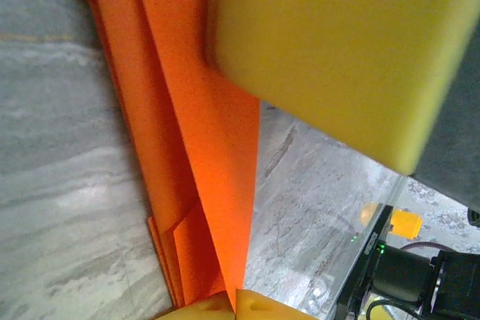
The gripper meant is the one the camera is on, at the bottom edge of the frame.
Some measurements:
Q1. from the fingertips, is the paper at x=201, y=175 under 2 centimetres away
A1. no

